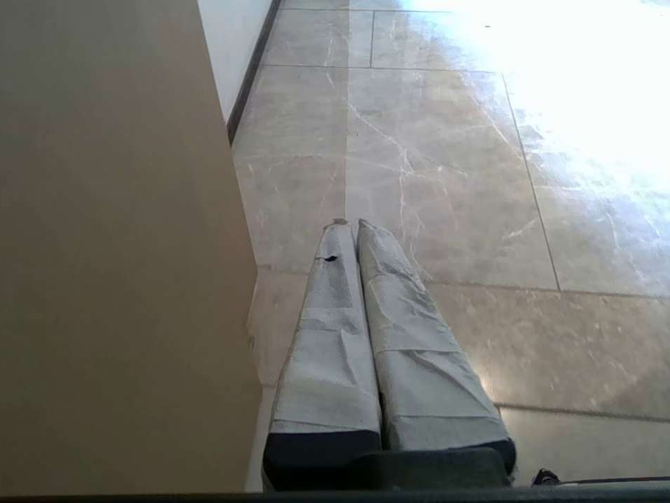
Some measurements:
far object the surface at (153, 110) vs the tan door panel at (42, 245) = surface at (153, 110)
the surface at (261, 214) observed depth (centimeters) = 105.4
